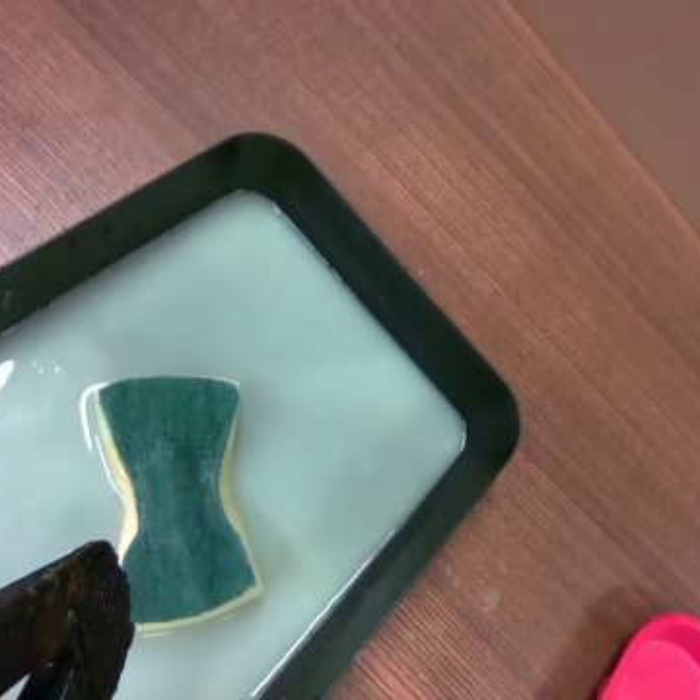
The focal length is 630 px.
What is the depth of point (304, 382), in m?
0.293
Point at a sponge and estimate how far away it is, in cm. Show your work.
Pixel: (174, 504)
Endpoints: (156, 377), (208, 614)
Size in the image = √((208 − 156)² + (614 − 377)²) = 243 px
True size ≈ 8.8 cm
Distance = focal length × true size ÷ size in the image = 630 × 8.8 ÷ 243 = 22.8 cm
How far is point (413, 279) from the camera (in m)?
0.292
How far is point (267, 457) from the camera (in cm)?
27.6
